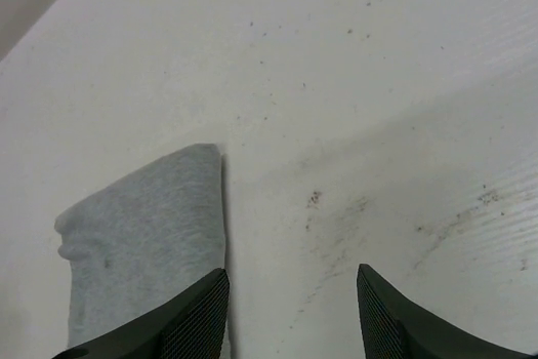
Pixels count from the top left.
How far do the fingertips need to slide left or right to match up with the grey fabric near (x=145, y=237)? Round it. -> 11 cm to the left
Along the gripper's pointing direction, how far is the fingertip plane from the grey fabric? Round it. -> 10 cm
